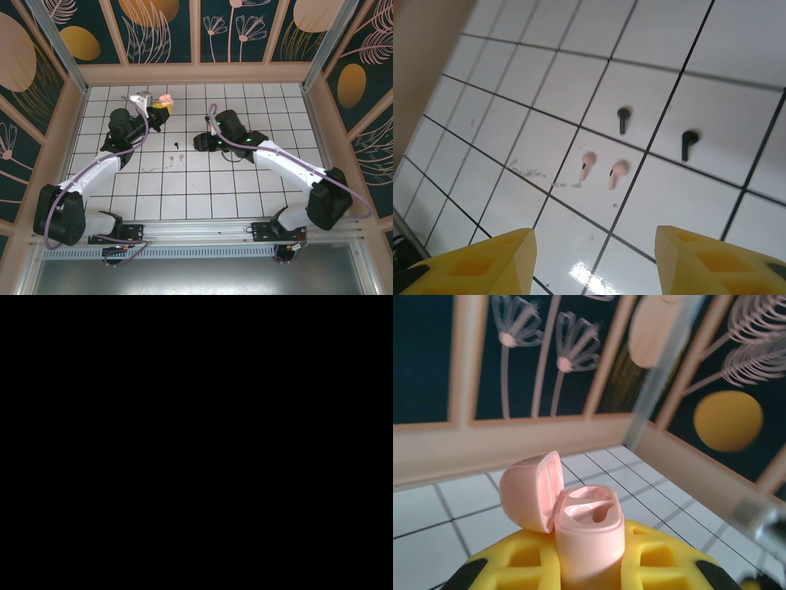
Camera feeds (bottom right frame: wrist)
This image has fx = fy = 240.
- Distance (the pink charging case near (589, 535), the spot at pixel (556, 427)): 60.0 centimetres
- Distance (the spot at pixel (420, 502), the spot at pixel (487, 488)): 11.4 centimetres
- Distance (the spot at pixel (743, 543), the spot at pixel (579, 562)): 69.7 centimetres
- Distance (the spot at pixel (585, 319), the spot at pixel (416, 515)): 49.7 centimetres
- range offset the spot at pixel (556, 427) behind the pink charging case near (589, 535): 59.0 centimetres
- closest between the spot at pixel (487, 488) and the spot at pixel (743, 543): The spot at pixel (487, 488)
